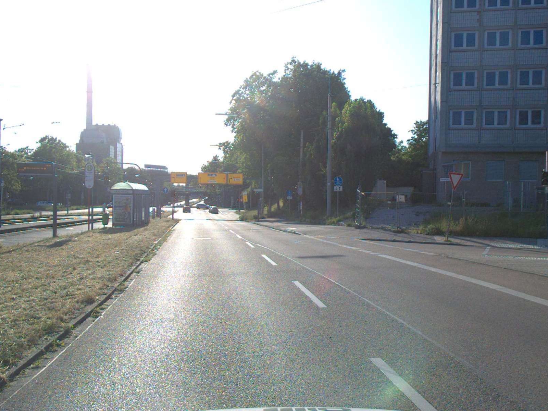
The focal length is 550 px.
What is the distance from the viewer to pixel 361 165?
43696 millimetres

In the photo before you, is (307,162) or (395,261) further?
(307,162)

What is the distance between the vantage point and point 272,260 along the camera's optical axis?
15.1 meters

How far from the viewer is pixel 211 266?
45.4 feet

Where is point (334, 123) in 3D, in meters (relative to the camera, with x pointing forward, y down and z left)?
(51.13, -7.23, -5.59)

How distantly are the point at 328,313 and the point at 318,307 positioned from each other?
0.45 meters

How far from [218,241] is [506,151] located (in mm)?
26402

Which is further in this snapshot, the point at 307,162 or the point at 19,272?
the point at 307,162

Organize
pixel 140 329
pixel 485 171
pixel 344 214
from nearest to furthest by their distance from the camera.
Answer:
pixel 140 329 → pixel 344 214 → pixel 485 171

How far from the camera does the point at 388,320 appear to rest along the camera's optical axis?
7.28 metres

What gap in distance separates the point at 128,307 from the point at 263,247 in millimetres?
11797

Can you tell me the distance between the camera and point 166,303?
8756mm

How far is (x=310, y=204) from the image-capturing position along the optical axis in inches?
2168

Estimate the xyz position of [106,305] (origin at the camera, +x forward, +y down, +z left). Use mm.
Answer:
(8513, 1460, 2579)

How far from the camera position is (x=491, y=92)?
3927 centimetres

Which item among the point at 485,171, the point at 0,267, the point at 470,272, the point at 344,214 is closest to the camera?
the point at 470,272

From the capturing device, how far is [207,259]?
15.6 metres

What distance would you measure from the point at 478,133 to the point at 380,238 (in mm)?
19072

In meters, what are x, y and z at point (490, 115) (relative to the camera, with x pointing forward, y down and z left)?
(39.45, -6.11, -15.53)

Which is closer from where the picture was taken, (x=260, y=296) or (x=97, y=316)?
(x=97, y=316)

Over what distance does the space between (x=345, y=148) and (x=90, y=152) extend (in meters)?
20.1

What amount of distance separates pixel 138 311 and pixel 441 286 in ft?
17.9

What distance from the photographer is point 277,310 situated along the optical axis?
808cm
